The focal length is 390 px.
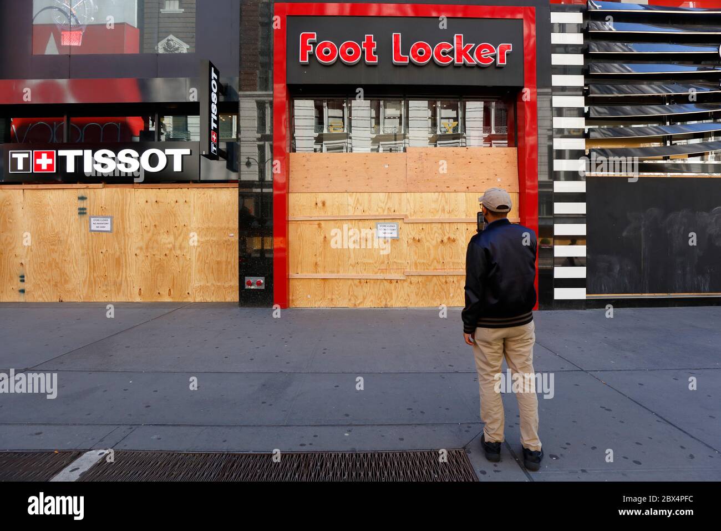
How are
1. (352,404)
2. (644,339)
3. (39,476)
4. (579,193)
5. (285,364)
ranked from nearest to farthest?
(39,476), (352,404), (285,364), (644,339), (579,193)

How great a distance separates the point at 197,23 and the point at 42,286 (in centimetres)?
742

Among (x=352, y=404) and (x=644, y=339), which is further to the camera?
(x=644, y=339)

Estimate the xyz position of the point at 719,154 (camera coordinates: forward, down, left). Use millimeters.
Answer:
(8961, -2514, -8161)

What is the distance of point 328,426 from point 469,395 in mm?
1601

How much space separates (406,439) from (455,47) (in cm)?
828

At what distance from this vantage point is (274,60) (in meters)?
8.66

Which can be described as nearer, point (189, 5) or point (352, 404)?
point (352, 404)

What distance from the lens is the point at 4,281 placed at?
962 centimetres

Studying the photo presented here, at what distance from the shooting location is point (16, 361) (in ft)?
17.3

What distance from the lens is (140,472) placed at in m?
2.88

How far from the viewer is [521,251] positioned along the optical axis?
9.61ft

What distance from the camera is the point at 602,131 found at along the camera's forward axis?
8648mm

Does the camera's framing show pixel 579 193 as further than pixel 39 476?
Yes

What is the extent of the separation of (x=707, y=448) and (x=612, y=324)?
4559mm

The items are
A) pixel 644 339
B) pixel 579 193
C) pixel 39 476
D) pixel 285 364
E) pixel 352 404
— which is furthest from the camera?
pixel 579 193

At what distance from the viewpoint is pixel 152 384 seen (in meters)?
4.53

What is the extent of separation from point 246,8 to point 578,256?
9.12 meters

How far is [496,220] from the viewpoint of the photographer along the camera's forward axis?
10.1 ft

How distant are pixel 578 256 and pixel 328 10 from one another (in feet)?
25.0

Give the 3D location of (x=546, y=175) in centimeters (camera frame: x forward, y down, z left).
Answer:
(866, -197, -409)

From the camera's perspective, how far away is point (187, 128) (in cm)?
987

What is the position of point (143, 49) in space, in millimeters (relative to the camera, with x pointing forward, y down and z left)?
(9672, -5285, 5326)
